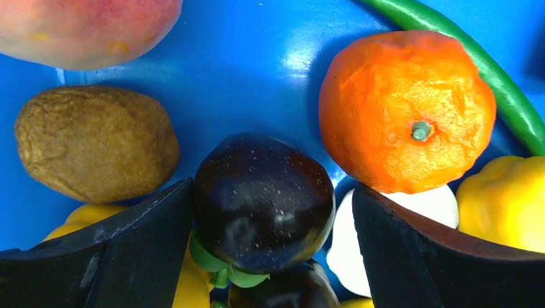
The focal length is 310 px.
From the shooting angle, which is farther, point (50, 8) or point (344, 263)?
point (344, 263)

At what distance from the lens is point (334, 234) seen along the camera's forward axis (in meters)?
0.171

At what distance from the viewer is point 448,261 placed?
0.064 m

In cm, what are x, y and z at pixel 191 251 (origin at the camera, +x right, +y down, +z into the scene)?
(-3.6, 4.3, 13.9)

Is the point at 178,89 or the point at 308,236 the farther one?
the point at 178,89

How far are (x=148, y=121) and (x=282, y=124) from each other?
2.60 inches

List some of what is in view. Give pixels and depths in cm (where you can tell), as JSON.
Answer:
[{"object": "yellow pepper", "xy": [530, 205], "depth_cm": 13.5}, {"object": "green bean", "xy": [482, 67]}, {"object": "orange mandarin", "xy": [406, 112], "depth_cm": 10.9}, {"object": "dark purple round fruit", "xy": [263, 201], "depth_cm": 11.4}, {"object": "brown kiwi", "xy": [96, 140], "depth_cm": 12.3}]

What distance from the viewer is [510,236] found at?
13.8cm

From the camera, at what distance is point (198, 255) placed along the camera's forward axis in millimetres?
136

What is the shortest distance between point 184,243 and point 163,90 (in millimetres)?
76

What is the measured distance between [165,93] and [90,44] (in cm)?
6.3

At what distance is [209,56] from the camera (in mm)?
151

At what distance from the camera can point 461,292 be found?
0.194 ft

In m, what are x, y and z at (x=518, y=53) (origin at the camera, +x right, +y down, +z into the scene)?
(0.126, -0.052, 0.155)

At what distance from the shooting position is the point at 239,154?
12.4 cm

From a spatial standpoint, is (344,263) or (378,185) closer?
(378,185)

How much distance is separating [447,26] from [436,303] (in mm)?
122

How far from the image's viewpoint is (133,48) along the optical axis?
10.3 centimetres
